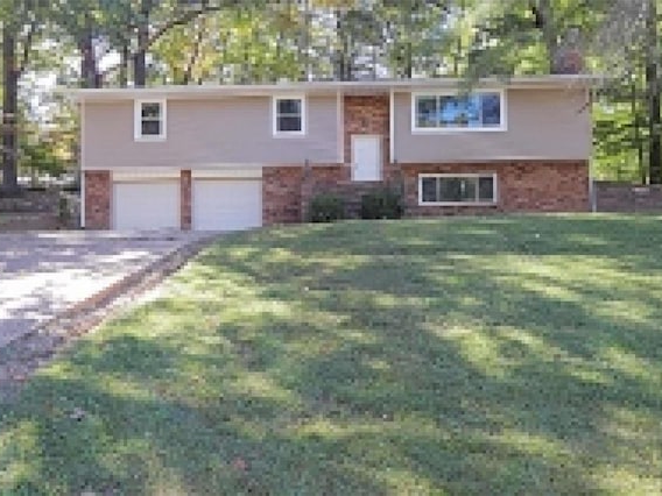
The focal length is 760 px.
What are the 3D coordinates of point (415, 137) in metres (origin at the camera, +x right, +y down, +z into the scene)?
(2.26, -2.95, 20.44)

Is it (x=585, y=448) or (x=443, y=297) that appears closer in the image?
(x=585, y=448)

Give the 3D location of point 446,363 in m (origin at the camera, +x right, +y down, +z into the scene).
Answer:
(0.84, 0.84, 5.55)

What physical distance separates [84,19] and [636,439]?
2171 cm

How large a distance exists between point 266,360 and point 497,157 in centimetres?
1551

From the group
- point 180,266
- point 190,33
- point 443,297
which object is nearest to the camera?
point 443,297

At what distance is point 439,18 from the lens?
94.1ft

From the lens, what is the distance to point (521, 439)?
14.2 feet

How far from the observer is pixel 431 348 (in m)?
5.91

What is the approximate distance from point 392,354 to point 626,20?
576cm

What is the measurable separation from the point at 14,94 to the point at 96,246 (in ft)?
53.0

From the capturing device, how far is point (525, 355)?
18.6 feet

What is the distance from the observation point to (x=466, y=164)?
2058 cm

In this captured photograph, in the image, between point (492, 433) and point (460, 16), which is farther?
point (460, 16)

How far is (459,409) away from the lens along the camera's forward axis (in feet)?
15.6

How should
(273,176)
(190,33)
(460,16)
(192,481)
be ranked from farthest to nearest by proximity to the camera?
(190,33), (460,16), (273,176), (192,481)

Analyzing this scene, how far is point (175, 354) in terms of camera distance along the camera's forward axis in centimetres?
593

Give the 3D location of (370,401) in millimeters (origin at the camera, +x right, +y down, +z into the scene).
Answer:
(250, 981, 4893)

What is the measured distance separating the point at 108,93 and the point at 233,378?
1728 cm

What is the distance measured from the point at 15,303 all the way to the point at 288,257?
367 centimetres

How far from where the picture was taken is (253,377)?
5.35 m

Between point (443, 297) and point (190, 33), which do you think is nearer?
point (443, 297)

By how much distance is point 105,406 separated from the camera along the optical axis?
4.82 metres
